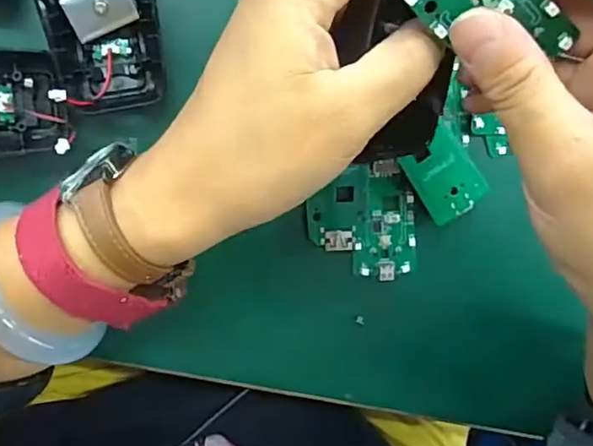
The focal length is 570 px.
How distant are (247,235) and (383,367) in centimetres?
9.7

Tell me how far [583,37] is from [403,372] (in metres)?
0.18

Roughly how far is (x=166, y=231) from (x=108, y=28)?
0.11 meters

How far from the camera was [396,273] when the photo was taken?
29.2 cm

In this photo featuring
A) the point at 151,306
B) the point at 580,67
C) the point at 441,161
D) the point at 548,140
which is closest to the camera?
the point at 548,140

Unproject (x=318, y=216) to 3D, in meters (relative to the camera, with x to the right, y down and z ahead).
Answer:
(0.010, -0.004, 0.275)

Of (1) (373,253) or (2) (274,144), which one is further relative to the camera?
(1) (373,253)

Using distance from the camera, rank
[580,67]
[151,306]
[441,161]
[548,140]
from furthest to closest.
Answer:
1. [441,161]
2. [151,306]
3. [580,67]
4. [548,140]

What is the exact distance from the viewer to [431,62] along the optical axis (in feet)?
0.60

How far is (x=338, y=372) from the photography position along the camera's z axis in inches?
11.96

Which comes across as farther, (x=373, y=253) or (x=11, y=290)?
(x=373, y=253)

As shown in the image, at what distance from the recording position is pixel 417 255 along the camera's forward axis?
0.956 feet

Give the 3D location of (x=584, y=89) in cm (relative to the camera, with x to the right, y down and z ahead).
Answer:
(9.7, -4.5, 19.2)

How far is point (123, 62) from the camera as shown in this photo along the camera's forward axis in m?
0.24

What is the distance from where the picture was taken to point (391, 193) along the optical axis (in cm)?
28.4

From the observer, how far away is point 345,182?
27.5cm

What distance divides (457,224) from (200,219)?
0.16 meters

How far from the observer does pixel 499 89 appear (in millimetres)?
169

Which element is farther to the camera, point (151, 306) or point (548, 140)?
point (151, 306)

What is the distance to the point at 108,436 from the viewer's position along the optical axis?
1.310 ft

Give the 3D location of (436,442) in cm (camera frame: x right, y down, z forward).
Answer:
(11.5, 17.9, 49.7)

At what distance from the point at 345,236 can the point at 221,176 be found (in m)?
0.12
